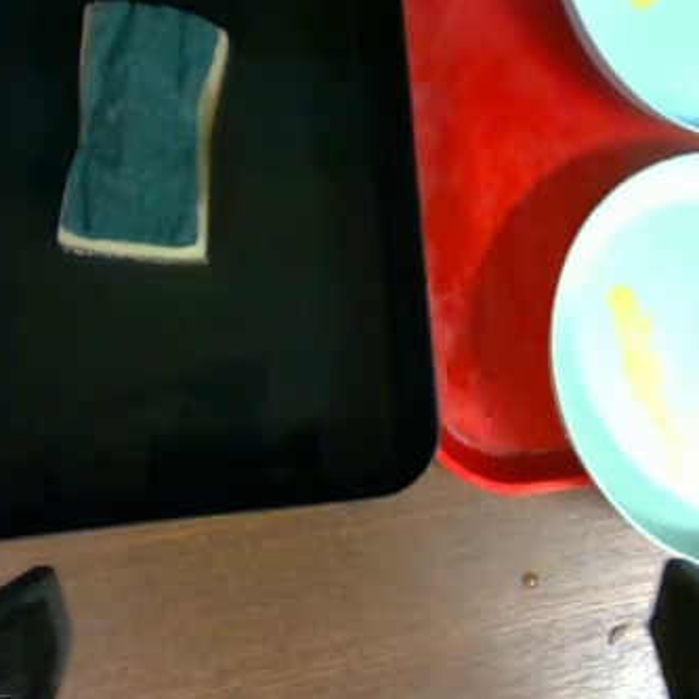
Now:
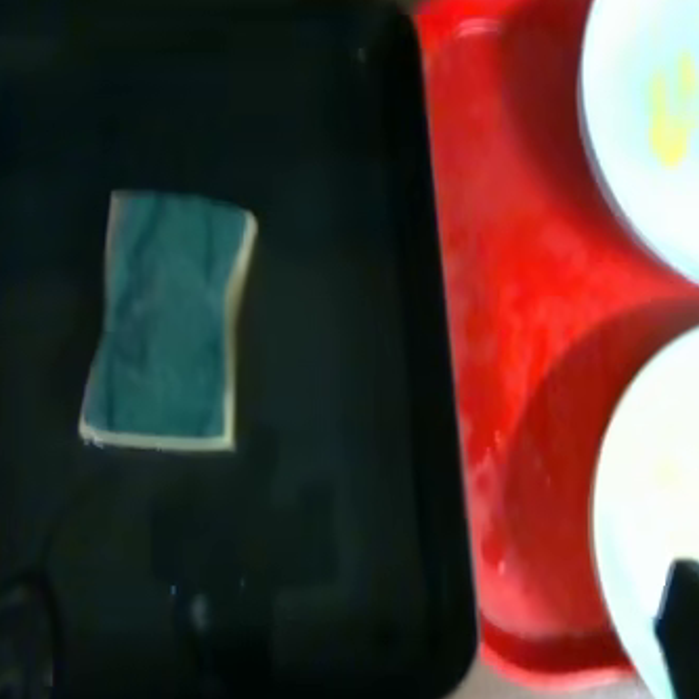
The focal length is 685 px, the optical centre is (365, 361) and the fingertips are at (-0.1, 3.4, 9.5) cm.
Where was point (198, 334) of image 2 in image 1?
[171, 143]
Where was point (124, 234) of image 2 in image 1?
[98, 40]
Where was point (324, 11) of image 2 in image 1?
out of view
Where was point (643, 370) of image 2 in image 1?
[604, 201]
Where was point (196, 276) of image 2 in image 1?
[169, 85]
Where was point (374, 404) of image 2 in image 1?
[344, 227]
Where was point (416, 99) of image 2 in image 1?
out of view
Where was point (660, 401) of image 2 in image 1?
[621, 233]
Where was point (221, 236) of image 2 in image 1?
[193, 47]
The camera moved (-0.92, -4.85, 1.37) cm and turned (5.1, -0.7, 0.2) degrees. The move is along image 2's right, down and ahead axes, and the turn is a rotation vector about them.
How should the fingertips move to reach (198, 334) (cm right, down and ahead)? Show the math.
Same point in image 1: (171, 143)
Lens distortion: small
With the camera's turn undone = (171, 143) rotated by (-5.1, 0.7, -0.2) degrees = (184, 210)
Disparity in y = 210 - 334 = -124 px
Pixels from centre = 210 - 361 = -151 px
Depth = (focal length * move down - pixels from centre * move ahead) / disparity = (685 * (-4.85) - (-151) * 1.37) / (-124) = (-3322.25 - (-206.87)) / (-124) = -3115.38 / (-124) = 25.1 cm
Right of the camera = (x - centre x) * depth / focal length = (198 - 365) * 25.1 / 685 = -6.1 cm
Down from the camera = (y - centre y) * depth / focal length = (334 - 361) * 25.1 / 685 = -1.0 cm
From the fingertips = (right, down, depth) - fingertips = (-6.1, -1.0, 25.1) - (-0.1, 3.4, 9.5) = (-6.0, -4.4, 15.6) cm
Between the fingers? no
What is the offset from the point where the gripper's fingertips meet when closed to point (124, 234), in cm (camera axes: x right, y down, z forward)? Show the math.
Same point in image 1: (98, 40)
Lens distortion: small
With the camera's turn undone = (98, 40) rotated by (-5.1, 0.7, -0.2) degrees = (116, 114)
Disparity in y = 114 - 234 = -120 px
Pixels from centre = 114 - 361 = -247 px
Depth = (focal length * move down - pixels from centre * move ahead) / disparity = (685 * (-4.85) - (-247) * 1.37) / (-120) = (-3322.25 - (-338.39)) / (-120) = -2983.86 / (-120) = 24.9 cm
Right of the camera = (x - centre x) * depth / focal length = (124 - 365) * 24.9 / 685 = -8.8 cm
Down from the camera = (y - centre y) * depth / focal length = (234 - 361) * 24.9 / 685 = -4.6 cm
From the fingertips = (right, down, depth) - fingertips = (-8.8, -4.6, 24.9) - (-0.1, 3.4, 9.5) = (-8.7, -8.0, 15.4) cm
Between the fingers? no
